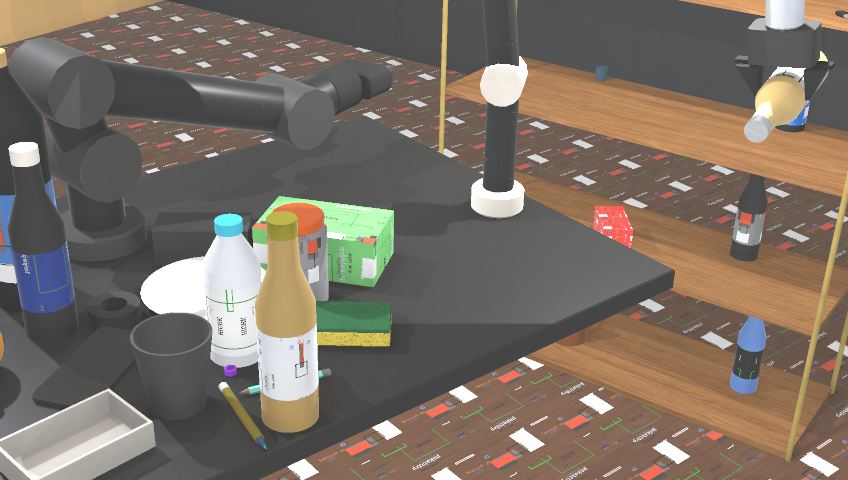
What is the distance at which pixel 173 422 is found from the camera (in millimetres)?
1136

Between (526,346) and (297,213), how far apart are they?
0.315 m

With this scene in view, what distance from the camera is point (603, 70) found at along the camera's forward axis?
98.92 inches

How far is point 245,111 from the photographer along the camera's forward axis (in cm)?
152.4

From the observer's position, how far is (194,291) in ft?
4.476

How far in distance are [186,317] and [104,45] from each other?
3.805m

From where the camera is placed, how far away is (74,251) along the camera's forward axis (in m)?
1.423

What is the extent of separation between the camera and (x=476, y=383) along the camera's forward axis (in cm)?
252.8

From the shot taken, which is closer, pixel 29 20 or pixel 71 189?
pixel 71 189

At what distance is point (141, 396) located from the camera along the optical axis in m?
1.175

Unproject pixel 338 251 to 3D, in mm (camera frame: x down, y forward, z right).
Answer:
(14, 1378, -107)

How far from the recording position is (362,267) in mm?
1380

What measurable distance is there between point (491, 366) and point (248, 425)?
0.303m

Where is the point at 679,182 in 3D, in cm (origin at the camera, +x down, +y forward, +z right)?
(-18.6, 354.5, 82.6)

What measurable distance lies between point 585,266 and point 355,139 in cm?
53.5

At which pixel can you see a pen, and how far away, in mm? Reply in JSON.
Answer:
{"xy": [242, 414], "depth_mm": 1135}

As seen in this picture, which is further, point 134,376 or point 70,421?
point 134,376

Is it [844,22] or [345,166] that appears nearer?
[345,166]

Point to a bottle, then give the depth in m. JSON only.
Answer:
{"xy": [286, 333], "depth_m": 1.069}
